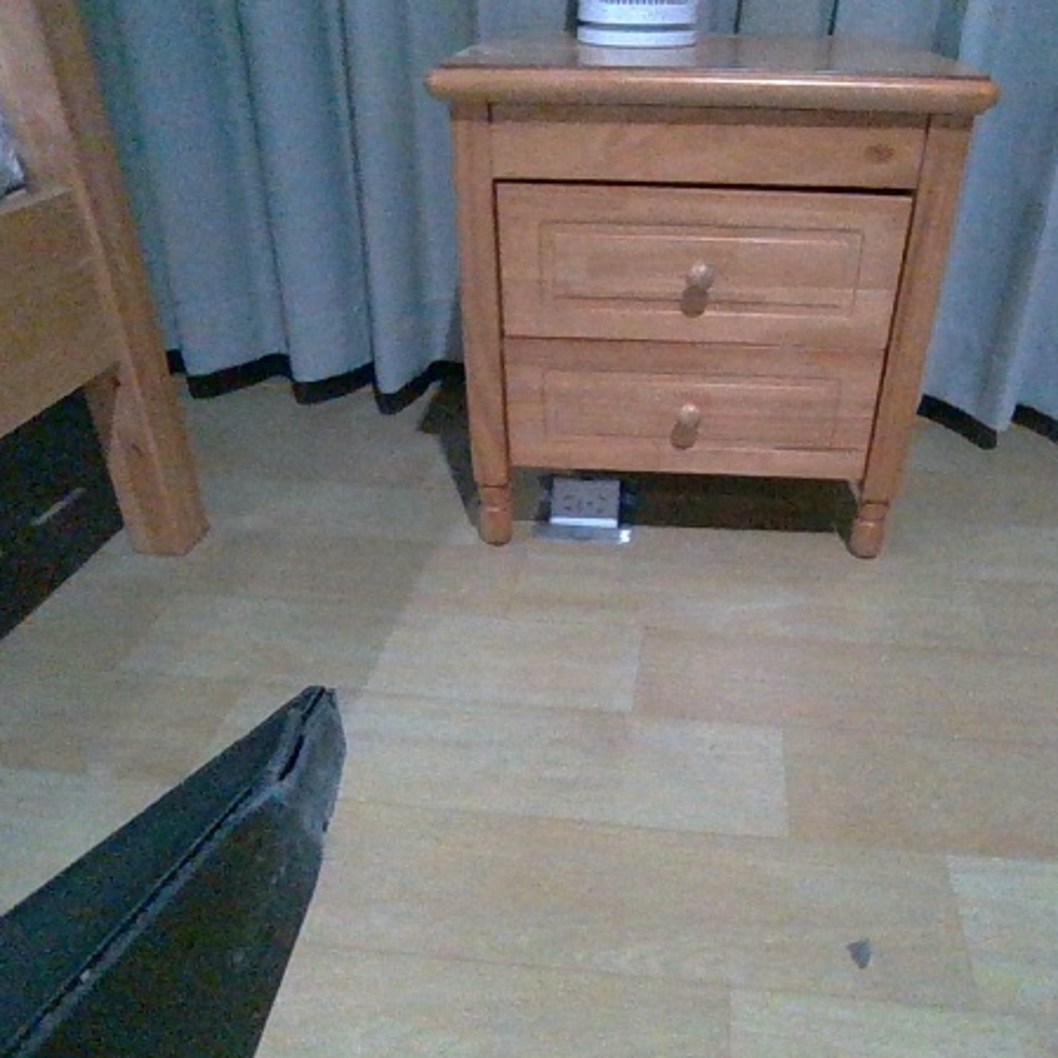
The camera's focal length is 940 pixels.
If someone looks at a mirrored copy of this photo, which side, right or left, should they search for the round knob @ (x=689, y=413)? Return JSON. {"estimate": "left"}
If this photo were flipped top-to-bottom, on which side of centre would the round knob be: right or left? Return JSON. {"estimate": "right"}
